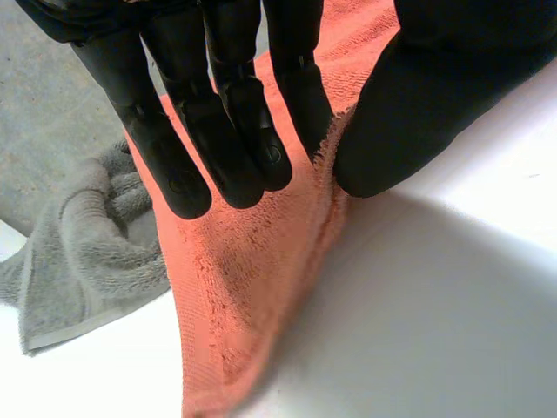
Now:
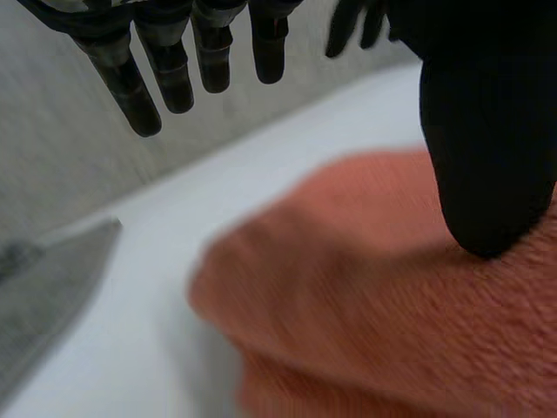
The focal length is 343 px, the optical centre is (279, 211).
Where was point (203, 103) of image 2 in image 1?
out of view
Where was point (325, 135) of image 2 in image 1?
out of view
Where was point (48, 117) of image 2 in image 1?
out of view
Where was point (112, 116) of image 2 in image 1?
out of view
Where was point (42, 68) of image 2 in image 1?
out of view
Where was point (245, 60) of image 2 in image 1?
out of view
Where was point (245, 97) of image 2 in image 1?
out of view
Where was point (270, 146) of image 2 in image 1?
out of view
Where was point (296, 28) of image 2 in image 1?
out of view
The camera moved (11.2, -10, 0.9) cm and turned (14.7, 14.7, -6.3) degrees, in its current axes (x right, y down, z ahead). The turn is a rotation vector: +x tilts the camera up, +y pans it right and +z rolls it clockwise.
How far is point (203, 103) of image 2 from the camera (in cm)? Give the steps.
Match in image 1: out of view, so can't triangulate
Depth ≈ 68.0 cm
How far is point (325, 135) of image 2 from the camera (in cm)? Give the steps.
Match in image 1: out of view, so can't triangulate
Depth ≈ 51.1 cm
